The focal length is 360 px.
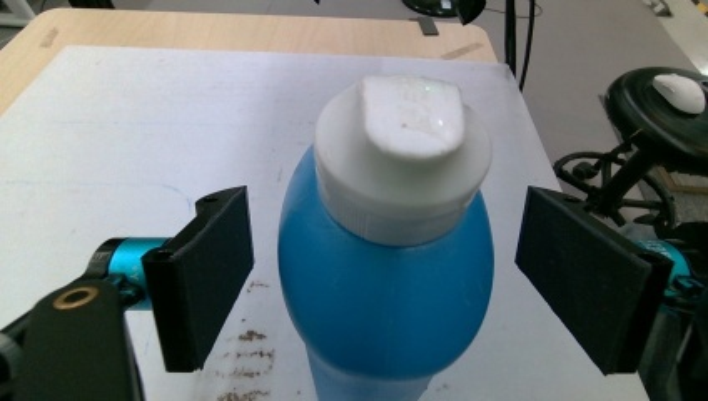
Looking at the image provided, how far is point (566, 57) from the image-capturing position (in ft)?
6.096

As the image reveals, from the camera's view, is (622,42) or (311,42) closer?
(311,42)

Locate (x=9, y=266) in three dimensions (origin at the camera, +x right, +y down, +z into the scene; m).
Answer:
(-0.237, 0.045, 0.247)

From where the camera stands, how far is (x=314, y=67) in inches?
15.75

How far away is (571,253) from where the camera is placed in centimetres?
8.3

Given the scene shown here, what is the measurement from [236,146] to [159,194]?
7.5 centimetres

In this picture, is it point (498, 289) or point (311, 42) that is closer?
point (498, 289)

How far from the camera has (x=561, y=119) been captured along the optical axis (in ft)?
5.142

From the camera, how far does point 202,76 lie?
15.09 inches

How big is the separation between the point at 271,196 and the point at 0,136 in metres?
0.253

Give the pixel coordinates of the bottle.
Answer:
(388, 268)

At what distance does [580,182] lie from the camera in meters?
1.174

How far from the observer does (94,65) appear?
0.385 metres

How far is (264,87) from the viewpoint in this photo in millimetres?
376

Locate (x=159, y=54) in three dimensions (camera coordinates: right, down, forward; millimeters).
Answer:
(-219, -165, 405)

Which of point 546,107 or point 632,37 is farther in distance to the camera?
point 632,37

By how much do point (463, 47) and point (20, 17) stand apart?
149.2 centimetres

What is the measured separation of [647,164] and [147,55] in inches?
44.30
